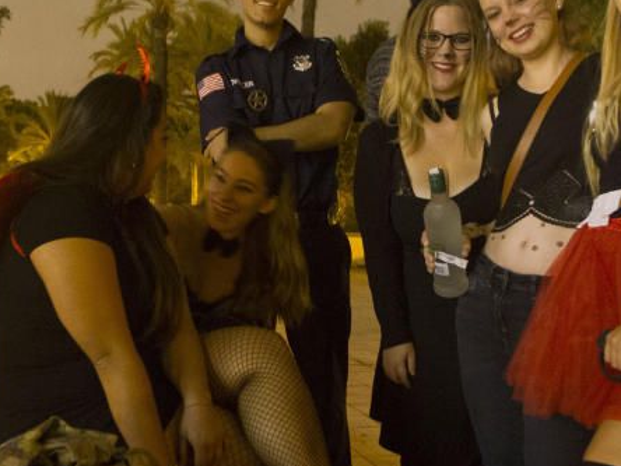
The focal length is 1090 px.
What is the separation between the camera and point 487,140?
11.0 feet

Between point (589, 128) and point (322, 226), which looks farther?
point (322, 226)

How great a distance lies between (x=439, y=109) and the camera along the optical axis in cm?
354

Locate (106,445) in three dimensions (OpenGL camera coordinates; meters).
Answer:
(-0.43, -0.45, -2.28)

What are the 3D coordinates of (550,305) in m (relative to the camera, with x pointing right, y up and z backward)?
(0.55, -0.17, -2.48)

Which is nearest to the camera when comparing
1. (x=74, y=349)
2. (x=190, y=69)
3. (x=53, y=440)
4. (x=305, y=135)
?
(x=53, y=440)

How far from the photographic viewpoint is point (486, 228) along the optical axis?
3.14 meters

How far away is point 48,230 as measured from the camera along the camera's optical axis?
259cm

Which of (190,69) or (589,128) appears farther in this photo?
(190,69)

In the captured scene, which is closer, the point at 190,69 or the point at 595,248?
the point at 595,248

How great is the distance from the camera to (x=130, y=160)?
2859mm

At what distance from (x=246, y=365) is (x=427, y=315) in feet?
2.60

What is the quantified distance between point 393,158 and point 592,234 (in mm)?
1242

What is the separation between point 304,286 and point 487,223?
70 centimetres

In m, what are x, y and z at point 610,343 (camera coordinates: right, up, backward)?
(0.63, -0.23, -2.31)

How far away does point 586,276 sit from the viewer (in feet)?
7.99

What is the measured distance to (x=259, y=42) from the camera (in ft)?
14.2

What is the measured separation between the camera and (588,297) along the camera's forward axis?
242 cm

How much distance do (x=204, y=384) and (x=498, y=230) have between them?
2.96ft

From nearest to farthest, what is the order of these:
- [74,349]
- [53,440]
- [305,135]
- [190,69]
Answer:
[53,440] → [74,349] → [305,135] → [190,69]

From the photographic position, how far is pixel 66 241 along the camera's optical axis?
2.57 meters

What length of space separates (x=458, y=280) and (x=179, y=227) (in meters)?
0.92

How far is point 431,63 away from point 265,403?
1290 mm
